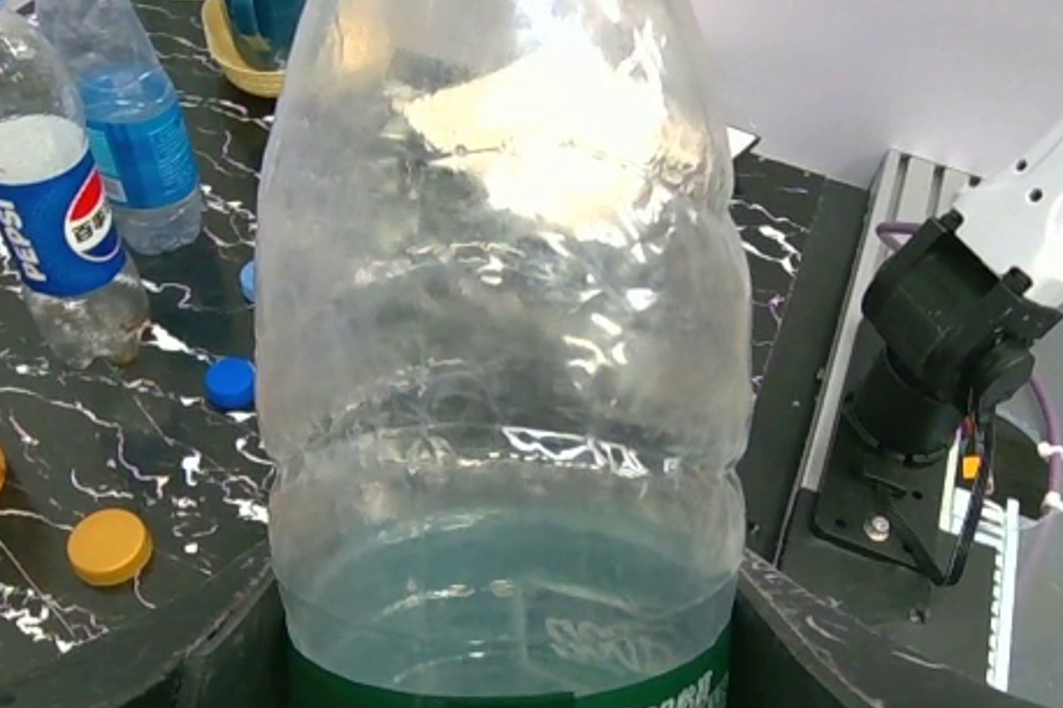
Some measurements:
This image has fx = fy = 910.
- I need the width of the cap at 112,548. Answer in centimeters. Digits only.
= 4.1
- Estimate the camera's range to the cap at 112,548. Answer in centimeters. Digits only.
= 46.6
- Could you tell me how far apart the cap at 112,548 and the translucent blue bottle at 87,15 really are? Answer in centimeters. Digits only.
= 28.8
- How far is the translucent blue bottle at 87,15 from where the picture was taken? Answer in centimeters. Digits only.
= 48.5
